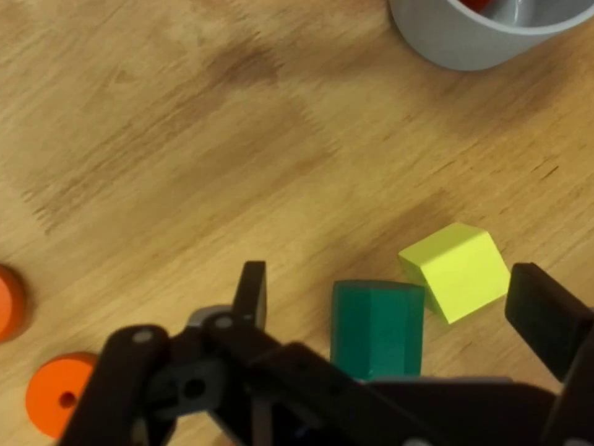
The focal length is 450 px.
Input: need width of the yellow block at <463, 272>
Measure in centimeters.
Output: approx. 3.5 cm
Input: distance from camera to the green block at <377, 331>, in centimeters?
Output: approx. 18.4 cm
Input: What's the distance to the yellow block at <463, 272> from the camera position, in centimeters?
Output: approx. 19.2 cm
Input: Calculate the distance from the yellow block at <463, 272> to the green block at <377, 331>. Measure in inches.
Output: approx. 1.8 in
